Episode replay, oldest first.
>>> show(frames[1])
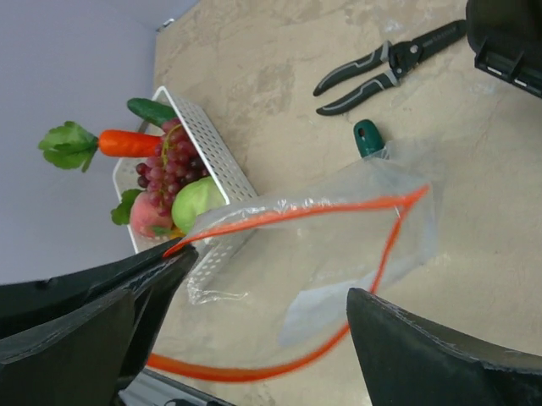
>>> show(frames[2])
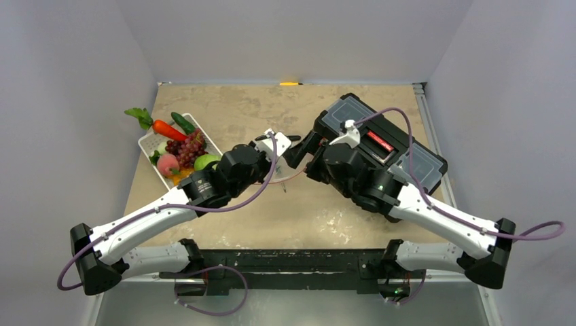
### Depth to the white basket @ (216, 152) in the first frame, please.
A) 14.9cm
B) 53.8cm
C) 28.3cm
B) 53.8cm

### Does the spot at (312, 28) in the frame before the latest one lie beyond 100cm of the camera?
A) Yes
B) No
B) No

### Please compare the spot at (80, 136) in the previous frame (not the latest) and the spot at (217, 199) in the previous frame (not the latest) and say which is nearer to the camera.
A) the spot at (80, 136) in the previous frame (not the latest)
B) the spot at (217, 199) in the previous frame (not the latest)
B) the spot at (217, 199) in the previous frame (not the latest)

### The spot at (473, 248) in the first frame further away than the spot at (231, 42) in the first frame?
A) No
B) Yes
A) No

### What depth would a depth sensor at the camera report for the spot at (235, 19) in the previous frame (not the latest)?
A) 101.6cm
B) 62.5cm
B) 62.5cm

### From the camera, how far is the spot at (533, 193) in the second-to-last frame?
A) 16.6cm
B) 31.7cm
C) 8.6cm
B) 31.7cm

